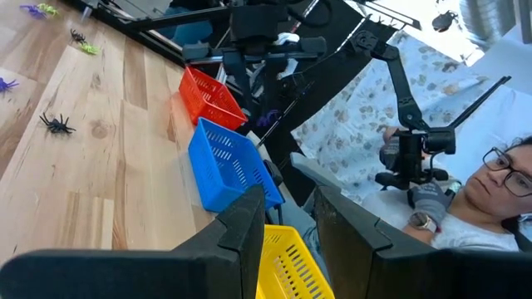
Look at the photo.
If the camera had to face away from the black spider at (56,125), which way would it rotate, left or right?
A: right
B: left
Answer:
A
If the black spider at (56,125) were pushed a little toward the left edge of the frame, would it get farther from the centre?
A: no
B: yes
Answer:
B
